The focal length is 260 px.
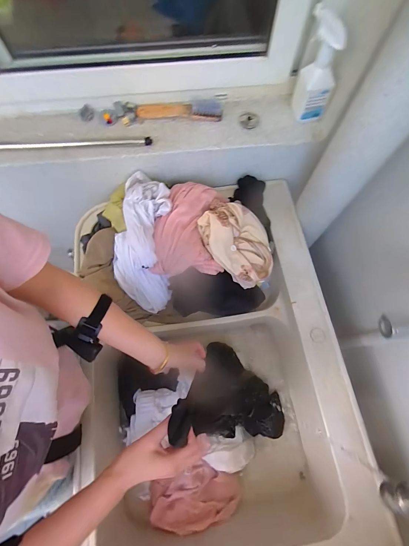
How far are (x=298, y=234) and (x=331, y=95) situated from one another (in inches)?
12.35

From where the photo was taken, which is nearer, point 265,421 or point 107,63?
point 107,63

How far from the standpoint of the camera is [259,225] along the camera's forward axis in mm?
647

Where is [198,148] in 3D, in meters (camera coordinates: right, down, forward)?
(-0.014, -0.295, 0.627)

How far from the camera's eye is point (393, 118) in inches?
15.80

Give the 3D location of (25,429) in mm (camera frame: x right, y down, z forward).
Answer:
(-201, 176, 297)

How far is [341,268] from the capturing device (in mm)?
665

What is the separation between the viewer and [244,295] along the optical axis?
689 millimetres

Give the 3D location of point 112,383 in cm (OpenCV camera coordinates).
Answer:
(-24.6, 29.7, 70.9)

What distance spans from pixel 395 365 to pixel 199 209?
0.595m

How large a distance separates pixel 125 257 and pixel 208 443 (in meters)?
0.498

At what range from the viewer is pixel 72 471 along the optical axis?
49.7 centimetres

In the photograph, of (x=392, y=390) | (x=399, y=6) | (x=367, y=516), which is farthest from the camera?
(x=392, y=390)

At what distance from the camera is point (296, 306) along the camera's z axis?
0.634 m

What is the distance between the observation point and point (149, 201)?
608mm

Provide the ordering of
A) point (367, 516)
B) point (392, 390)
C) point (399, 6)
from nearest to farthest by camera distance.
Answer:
1. point (399, 6)
2. point (367, 516)
3. point (392, 390)

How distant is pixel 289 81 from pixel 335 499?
92.8cm

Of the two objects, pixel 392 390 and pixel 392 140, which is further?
pixel 392 390

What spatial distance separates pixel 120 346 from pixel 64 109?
0.567 meters

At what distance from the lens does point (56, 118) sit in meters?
0.632

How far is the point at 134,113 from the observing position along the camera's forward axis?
2.104ft

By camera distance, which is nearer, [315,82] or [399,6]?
[399,6]

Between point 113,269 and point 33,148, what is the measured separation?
0.329m
